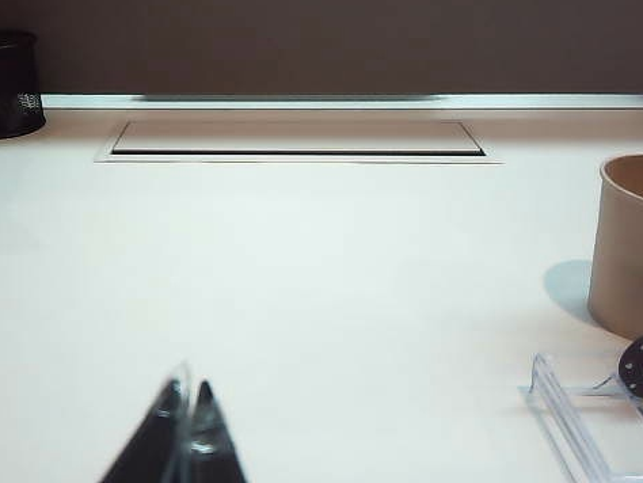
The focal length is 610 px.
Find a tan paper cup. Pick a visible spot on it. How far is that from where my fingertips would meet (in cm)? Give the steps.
Where the fingertips would meet: at (186, 405), depth ≈ 9.5 cm
Tan paper cup: at (628, 300), depth ≈ 34.8 cm
Forward = object depth − fingertip depth = 34.8 − 9.5 = 25.3 cm
Right of the fingertips ≈ 22.4 cm
Down from the fingertips ≈ 4.2 cm
Distance = √(forward² + right² + down²) = √(25.3² + 22.4² + 4.2²) = 34.1 cm
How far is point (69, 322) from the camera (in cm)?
38.1
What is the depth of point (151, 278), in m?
0.421
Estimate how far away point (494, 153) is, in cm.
60.7
